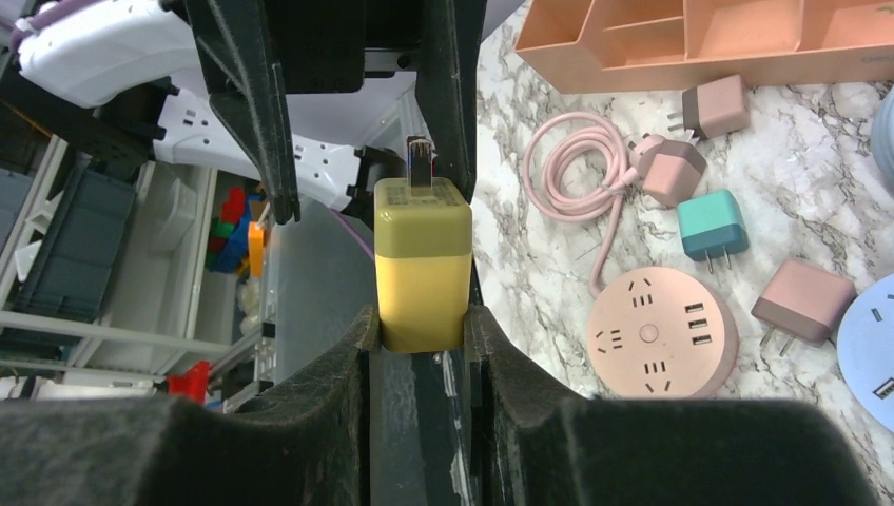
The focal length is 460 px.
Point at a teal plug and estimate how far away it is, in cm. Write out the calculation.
Pixel: (708, 215)
Opposite edges: (702, 196), (719, 256)
Span in pixels = √((719 - 702)² + (256 - 196)²) = 62 px
Real span ≈ 4.8 cm
Depth = focal length · real span / span in pixels = 460 · 4.8 / 62 = 35.6 cm
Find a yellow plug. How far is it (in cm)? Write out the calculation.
Pixel: (423, 215)
Opposite edges: (423, 189), (423, 351)
Span in pixels = 351 - 189 = 162 px
Real span ≈ 4.6 cm
Depth = focal length · real span / span in pixels = 460 · 4.6 / 162 = 13.1 cm
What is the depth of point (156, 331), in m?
2.223
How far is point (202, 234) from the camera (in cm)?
245.6
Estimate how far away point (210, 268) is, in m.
2.664
